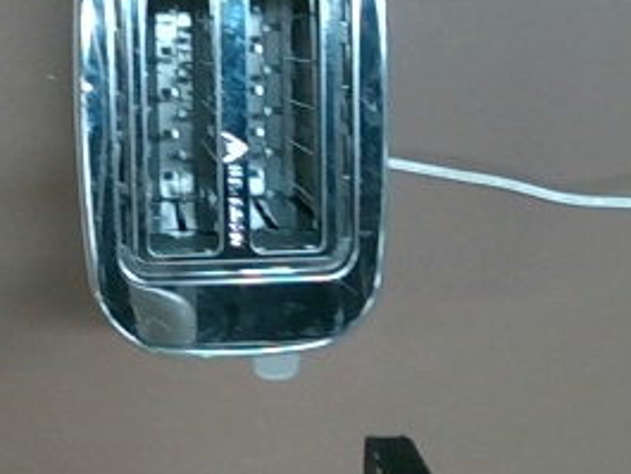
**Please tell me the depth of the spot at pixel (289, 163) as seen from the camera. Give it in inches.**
approximately 21.2 inches

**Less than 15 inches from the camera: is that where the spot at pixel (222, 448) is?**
no

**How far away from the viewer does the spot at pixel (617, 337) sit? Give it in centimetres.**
approximately 71.9 centimetres

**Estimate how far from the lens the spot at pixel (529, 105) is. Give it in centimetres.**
approximately 67.1 centimetres

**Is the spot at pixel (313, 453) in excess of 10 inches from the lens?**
yes

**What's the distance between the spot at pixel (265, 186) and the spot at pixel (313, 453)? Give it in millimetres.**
approximately 233 millimetres

